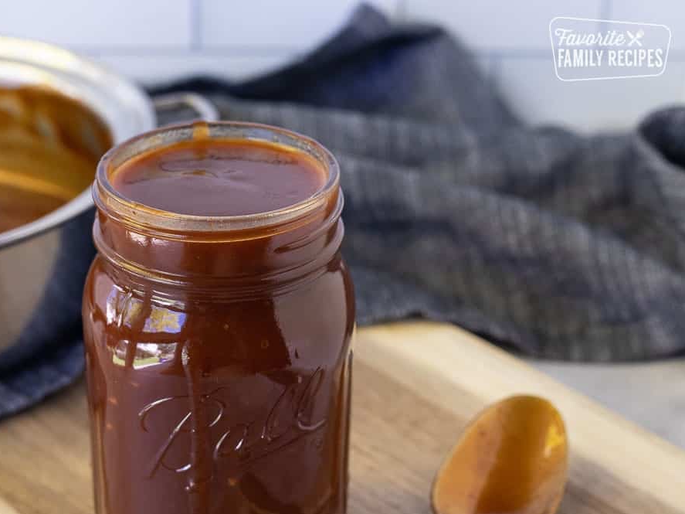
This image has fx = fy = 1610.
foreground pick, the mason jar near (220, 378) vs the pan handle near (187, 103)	the mason jar
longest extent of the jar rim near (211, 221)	0.069 meters
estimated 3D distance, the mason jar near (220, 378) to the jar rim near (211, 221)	0.046 meters
